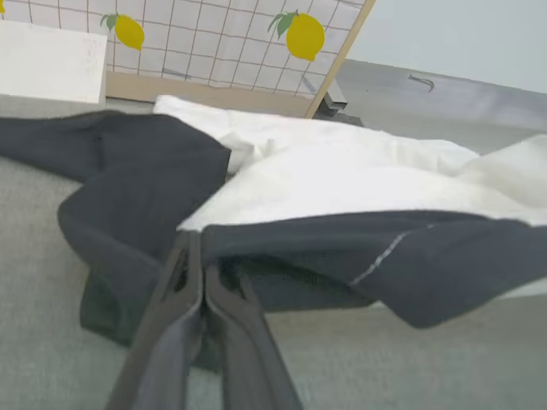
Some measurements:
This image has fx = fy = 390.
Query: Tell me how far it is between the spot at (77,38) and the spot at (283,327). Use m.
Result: 0.670 meters.
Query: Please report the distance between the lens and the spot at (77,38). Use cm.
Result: 64.4 centimeters.
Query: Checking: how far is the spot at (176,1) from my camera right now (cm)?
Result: 66.3 centimeters.
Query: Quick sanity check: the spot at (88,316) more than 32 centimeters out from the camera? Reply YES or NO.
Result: NO.
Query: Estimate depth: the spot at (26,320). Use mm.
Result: 155 millimeters.
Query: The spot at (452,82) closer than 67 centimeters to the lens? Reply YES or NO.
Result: NO.
